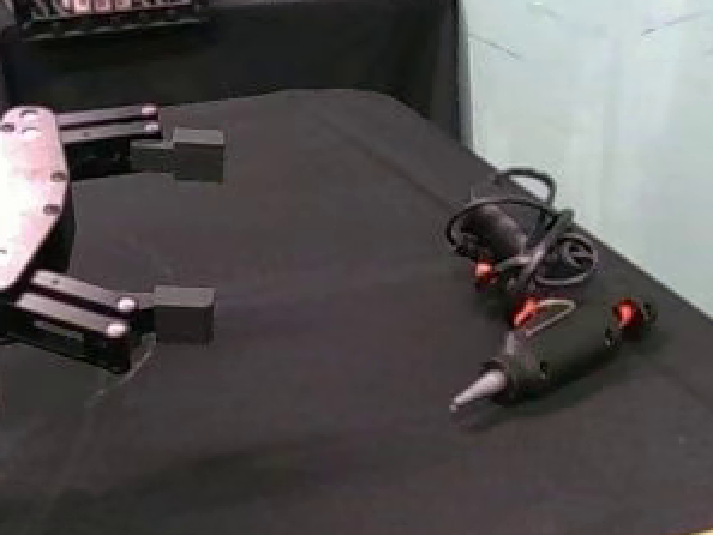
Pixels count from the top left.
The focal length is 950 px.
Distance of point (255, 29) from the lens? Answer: 115.5 centimetres
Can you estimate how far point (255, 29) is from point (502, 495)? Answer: 89.7 centimetres
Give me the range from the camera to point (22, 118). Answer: 33.0 centimetres
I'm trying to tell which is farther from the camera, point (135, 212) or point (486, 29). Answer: Point (486, 29)
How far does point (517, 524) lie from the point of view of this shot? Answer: 34.2 centimetres
